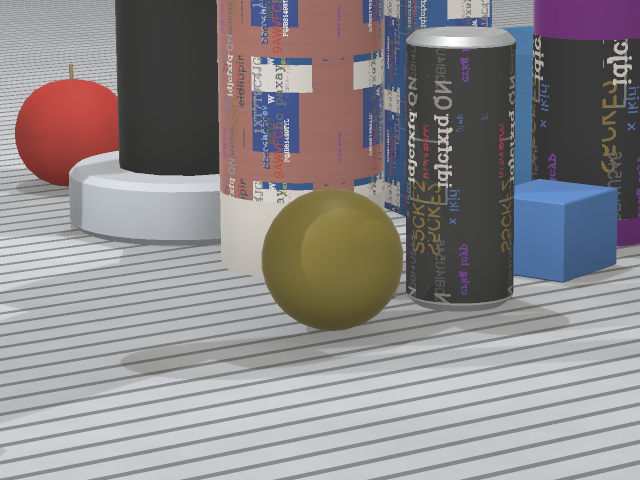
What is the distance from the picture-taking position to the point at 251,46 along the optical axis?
115.1 centimetres

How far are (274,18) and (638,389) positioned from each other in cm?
30.1

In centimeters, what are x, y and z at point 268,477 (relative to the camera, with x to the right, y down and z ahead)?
(-1.9, 8.9, 84.1)

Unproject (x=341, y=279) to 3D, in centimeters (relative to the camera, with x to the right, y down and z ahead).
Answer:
(1.0, 1.8, 102.5)

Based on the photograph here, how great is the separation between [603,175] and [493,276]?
16.4cm

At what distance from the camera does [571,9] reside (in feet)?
3.99

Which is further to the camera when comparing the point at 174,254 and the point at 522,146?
the point at 522,146

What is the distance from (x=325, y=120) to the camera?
3.783 feet

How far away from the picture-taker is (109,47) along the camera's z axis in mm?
2152

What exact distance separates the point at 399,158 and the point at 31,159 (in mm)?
241

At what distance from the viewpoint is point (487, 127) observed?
3.528 feet

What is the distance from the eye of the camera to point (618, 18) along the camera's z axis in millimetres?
1215

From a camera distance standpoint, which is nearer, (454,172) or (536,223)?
(454,172)

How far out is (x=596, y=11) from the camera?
3.980 ft

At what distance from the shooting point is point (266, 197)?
1163 mm

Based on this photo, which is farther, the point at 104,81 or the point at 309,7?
the point at 104,81

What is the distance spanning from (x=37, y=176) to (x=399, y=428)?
1.883 feet
